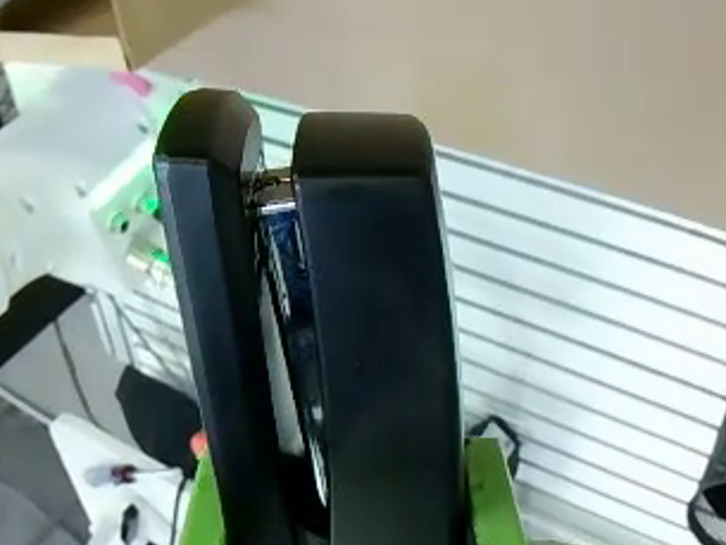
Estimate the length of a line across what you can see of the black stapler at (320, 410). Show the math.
Physical size ≈ 3.5 cm
Edge pixels: (206, 427), (458, 390)
Apparent size = √((458 − 206)² + (427 − 390)²) = 255 px
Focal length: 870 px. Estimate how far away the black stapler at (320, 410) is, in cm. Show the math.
Depth = focal length × physical size / apparent size = 870 × 3.5 / 255 = 11.9 cm
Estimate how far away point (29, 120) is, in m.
0.662
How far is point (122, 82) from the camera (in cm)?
66.8
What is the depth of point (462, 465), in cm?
12.3
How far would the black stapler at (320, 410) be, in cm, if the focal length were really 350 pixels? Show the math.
Depth = focal length × physical size / apparent size = 350 × 3.5 / 255 = 4.8 cm
